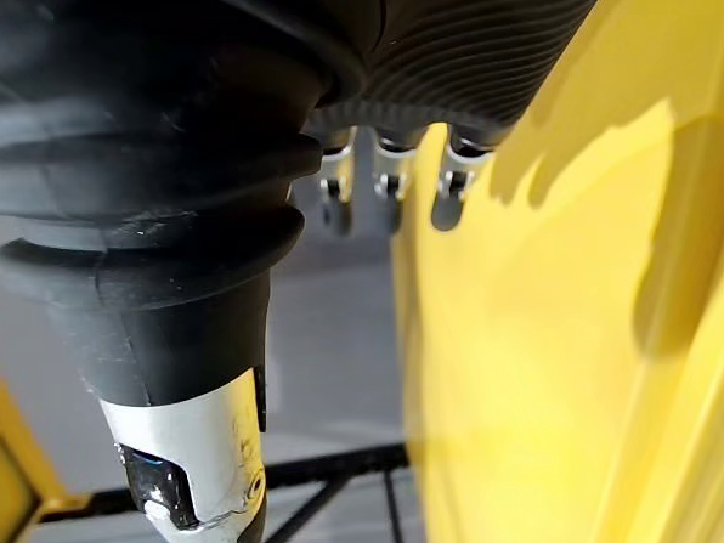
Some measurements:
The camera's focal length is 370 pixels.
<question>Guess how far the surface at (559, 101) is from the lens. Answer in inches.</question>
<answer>around 5.1in</answer>
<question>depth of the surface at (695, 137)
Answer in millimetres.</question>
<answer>around 88mm</answer>
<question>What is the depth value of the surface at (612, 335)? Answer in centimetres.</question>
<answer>around 11.8cm</answer>
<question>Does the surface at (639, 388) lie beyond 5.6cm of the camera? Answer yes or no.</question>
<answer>yes</answer>
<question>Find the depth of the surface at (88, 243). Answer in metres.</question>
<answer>around 0.047m</answer>
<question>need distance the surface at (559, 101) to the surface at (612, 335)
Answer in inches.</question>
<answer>around 3.1in</answer>
